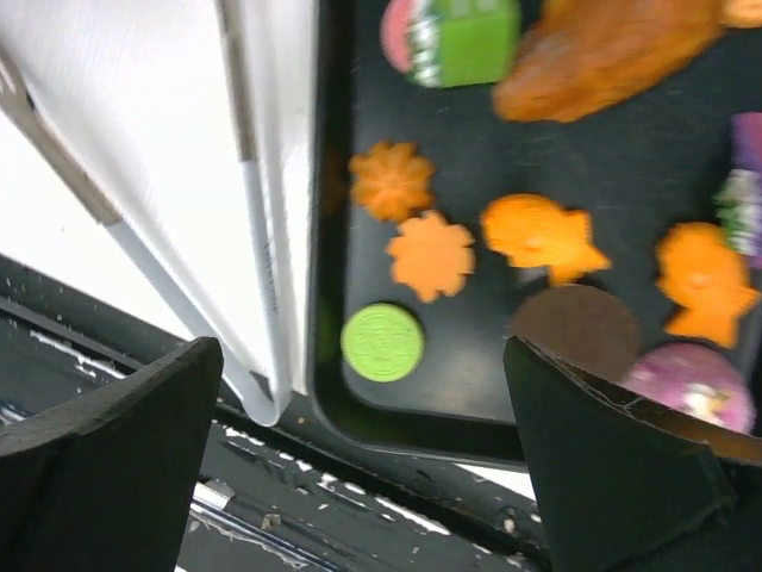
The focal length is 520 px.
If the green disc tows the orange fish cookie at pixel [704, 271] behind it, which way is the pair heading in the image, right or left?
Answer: Left
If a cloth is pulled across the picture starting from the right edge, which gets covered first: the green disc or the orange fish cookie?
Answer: The orange fish cookie
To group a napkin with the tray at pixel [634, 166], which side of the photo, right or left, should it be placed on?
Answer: Right
